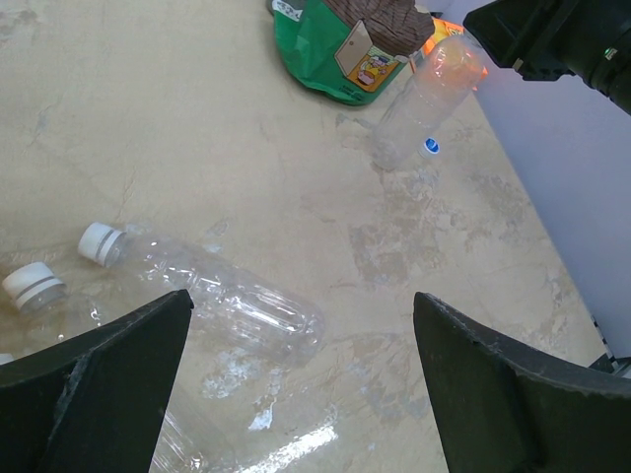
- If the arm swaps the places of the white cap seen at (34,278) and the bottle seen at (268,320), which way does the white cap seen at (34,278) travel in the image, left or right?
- Right.
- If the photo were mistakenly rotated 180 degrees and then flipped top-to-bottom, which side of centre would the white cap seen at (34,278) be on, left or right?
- Right.
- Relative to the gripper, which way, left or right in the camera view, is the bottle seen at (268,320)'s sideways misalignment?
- Left.
